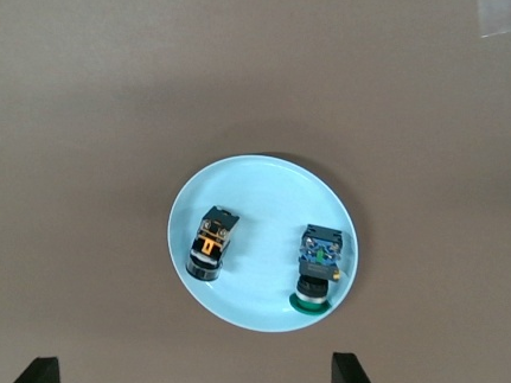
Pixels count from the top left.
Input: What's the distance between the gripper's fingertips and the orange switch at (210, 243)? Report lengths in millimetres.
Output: 267 millimetres
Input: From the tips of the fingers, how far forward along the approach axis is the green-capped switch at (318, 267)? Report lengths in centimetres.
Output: 24.7 centimetres
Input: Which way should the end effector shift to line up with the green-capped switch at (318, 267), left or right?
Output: right
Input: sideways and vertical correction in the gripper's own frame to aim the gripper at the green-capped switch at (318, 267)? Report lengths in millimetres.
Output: right by 91 millimetres, down by 29 millimetres
